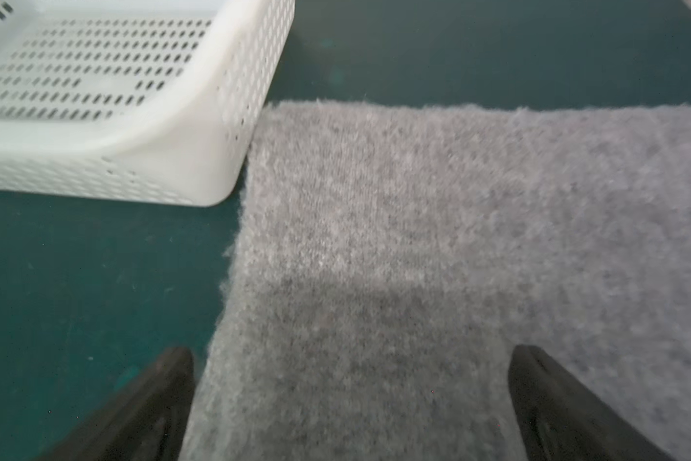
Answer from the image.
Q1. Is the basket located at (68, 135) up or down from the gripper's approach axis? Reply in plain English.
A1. In the tool frame, the vertical direction toward the basket located at (68, 135) is up.

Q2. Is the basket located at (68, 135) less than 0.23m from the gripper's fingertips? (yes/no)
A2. Yes

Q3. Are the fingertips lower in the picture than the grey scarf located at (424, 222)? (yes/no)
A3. Yes.

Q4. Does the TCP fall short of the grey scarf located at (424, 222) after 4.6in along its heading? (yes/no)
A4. No

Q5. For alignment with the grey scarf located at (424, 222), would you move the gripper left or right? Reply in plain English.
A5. To center on the grey scarf located at (424, 222), the arm must translate right.

